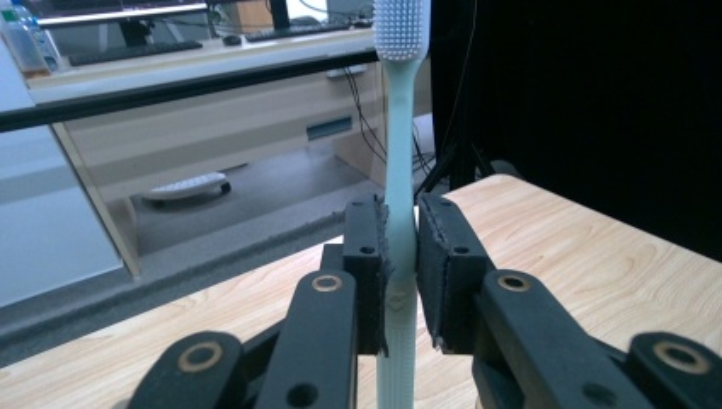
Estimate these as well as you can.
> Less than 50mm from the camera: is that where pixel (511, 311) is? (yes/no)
No.
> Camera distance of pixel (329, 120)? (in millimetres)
Approx. 1520mm.
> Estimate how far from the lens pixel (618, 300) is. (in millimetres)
Approx. 361mm.
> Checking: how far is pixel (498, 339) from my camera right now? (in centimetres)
Approx. 6.6cm.
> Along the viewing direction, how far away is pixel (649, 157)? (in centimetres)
Approx. 105.2cm.
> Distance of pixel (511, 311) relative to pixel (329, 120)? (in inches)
Approx. 59.4in.
